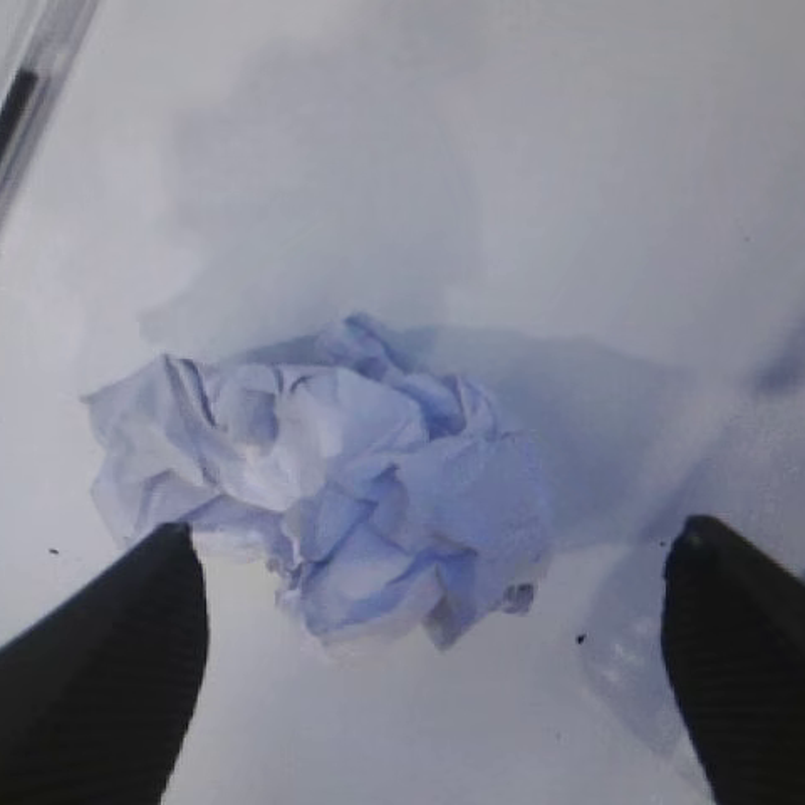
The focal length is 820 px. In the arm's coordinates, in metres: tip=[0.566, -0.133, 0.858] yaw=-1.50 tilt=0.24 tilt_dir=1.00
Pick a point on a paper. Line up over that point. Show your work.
Paper: at (326, 487)
Spot straight below the gripper: (436, 524)
Offset right in the image ≈ -0.020 m
Offset up in the image ≈ 0.002 m
Image right, in the arm's axes = (cos(yaw), sin(yaw)) = (cos(-1.50), sin(-1.50)) = (0.071, -0.997)
Image up, in the arm's axes = (-sin(yaw), cos(yaw)) = (0.997, 0.071)
Move = offset right × image right + offset up × image up = -0.020 × (0.071, -0.997) + 0.002 × (0.997, 0.071) = (0.001, 0.020) m
New position = tip + move = (0.566, -0.133) + (0.001, 0.020) = (0.567, -0.113) m
Length of the move = √(0.001² + 0.020²) = 0.02002 m
Already lined up (within 0.02 m)? 0.02002 ≥ 0.02, so no
